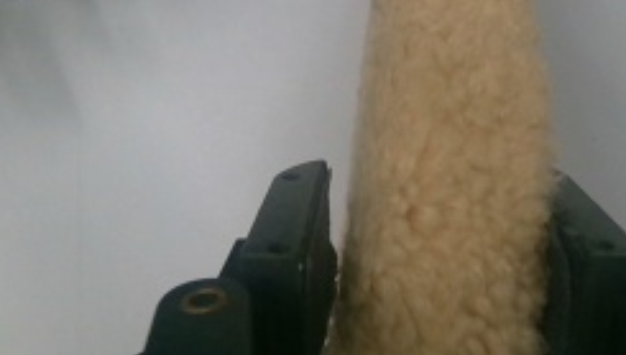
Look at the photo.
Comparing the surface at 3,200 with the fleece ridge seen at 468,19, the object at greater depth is the surface at 3,200.
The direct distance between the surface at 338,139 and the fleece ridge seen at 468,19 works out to 124 mm.
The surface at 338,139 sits 220 mm from the camera.
